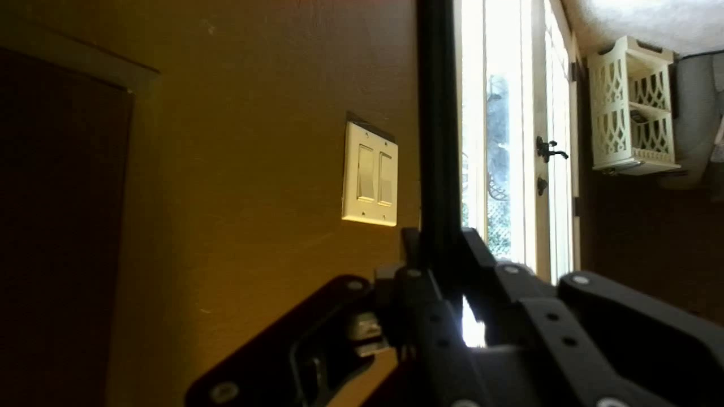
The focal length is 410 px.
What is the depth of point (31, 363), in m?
0.230
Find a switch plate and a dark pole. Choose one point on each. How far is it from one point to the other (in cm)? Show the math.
Switch plate: pixel (370, 160), depth ≈ 52.5 cm
Dark pole: pixel (441, 233), depth ≈ 15.0 cm
Difference in the image plane ≈ 7.1 cm
Depth difference = 52.5 - 15.0 = 37.5 cm
Straight-line distance = sqrt(difference in the image plane^2 + depth difference^2) = sqrt(7.1^2 + 37.5^2) = 38.2 cm
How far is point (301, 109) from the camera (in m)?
0.420
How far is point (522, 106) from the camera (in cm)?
135.0
